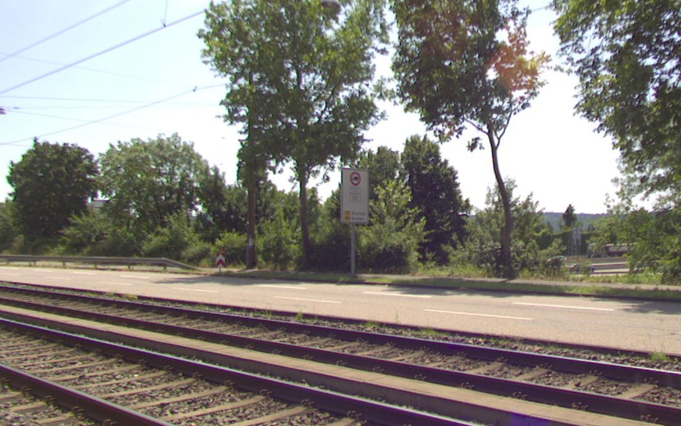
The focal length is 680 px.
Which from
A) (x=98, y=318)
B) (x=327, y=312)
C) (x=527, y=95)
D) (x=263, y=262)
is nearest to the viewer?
(x=98, y=318)

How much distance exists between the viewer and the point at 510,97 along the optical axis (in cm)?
2602

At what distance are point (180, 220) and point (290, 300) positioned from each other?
36360 mm

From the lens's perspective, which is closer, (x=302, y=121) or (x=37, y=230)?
(x=302, y=121)

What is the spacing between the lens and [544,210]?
3429 cm

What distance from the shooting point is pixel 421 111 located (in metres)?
32.7

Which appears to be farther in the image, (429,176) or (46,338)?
(429,176)

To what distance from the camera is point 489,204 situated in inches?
1342

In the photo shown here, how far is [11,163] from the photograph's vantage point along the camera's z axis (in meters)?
71.2

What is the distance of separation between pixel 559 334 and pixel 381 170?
48986 mm

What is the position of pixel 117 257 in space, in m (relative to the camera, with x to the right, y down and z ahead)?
(-15.83, 3.14, 52.42)

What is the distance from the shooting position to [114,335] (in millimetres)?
11047

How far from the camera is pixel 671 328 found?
11.6m

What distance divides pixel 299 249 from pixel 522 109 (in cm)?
2151

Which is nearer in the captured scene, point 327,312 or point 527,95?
point 327,312

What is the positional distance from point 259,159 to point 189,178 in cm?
1773

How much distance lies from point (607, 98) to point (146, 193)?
39.6 m

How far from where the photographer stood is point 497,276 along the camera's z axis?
99.3 ft

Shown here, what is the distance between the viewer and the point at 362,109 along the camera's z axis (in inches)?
1383

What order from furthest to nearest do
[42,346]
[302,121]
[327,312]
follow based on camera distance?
[302,121] → [327,312] → [42,346]

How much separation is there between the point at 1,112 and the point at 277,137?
14.9 metres

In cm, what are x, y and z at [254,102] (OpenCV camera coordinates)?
(-486, -626, 4137)

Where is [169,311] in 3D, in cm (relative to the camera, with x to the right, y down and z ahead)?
(-354, 202, 1507)
